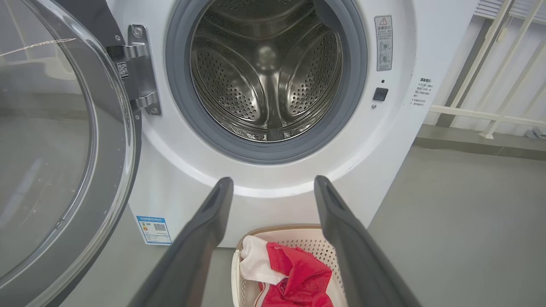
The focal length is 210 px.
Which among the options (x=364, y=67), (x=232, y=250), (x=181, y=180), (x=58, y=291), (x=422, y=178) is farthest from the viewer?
(x=422, y=178)

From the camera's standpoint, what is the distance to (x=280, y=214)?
52.0cm

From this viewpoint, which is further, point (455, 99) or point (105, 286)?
point (455, 99)

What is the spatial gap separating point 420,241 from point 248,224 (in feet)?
2.022

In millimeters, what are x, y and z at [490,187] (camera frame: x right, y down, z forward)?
(1149, 121, 1065)

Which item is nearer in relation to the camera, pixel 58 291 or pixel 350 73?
pixel 58 291

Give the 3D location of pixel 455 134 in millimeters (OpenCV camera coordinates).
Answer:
(1266, -211, 1422)

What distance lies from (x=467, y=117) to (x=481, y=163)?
34.6cm

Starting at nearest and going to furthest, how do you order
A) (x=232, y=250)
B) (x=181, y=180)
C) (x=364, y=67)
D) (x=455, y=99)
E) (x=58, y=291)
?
(x=58, y=291) < (x=364, y=67) < (x=181, y=180) < (x=232, y=250) < (x=455, y=99)

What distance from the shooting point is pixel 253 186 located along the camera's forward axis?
491 mm

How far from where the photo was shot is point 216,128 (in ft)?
1.420

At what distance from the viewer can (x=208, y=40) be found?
2.120 ft

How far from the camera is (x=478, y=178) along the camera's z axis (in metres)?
1.134

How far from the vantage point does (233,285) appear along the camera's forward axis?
37.3 centimetres

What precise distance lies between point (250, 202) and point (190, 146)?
0.184 metres

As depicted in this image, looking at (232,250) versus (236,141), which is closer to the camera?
(236,141)

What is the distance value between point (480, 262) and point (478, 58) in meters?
1.190

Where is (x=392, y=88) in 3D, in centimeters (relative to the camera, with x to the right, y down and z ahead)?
(21.7, -14.1, 37.8)

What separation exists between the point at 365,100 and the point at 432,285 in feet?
1.916

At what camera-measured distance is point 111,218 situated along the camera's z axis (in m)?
0.247

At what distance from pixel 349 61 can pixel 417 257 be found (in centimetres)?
66.0

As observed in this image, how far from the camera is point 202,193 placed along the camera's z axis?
47.4 cm

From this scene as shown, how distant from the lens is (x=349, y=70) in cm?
36.4
